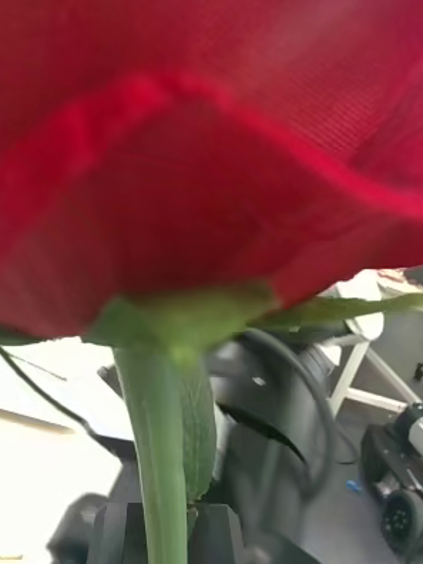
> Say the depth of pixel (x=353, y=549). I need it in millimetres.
roughly 1977 millimetres
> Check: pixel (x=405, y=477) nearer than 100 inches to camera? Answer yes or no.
yes
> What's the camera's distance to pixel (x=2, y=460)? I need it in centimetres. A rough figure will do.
roughly 58 centimetres
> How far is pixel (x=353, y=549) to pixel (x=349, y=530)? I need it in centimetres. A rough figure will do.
roughly 9 centimetres
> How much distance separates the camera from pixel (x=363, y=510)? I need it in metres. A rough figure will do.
roughly 2.21 metres
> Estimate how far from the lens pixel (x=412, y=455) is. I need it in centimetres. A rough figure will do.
roughly 230 centimetres
